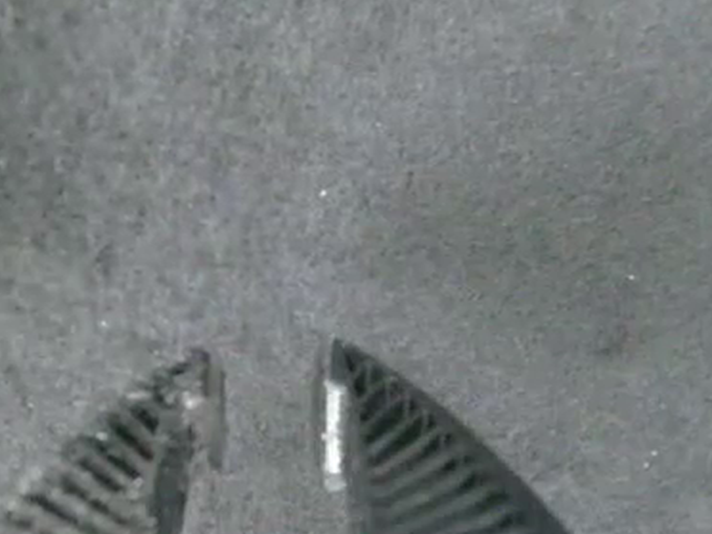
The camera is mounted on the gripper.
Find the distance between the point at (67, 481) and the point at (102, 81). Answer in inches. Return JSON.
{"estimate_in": 2.6}

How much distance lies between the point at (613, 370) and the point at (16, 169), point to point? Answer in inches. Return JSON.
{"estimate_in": 4.5}

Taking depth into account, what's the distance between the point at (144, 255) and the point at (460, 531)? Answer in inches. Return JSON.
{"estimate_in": 3.1}

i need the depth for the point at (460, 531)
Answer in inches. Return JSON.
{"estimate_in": 3.8}

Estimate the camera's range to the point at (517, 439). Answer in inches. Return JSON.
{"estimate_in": 6.8}

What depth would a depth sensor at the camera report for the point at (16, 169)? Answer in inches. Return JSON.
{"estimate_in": 5.7}

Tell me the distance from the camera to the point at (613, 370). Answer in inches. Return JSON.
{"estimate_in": 6.5}

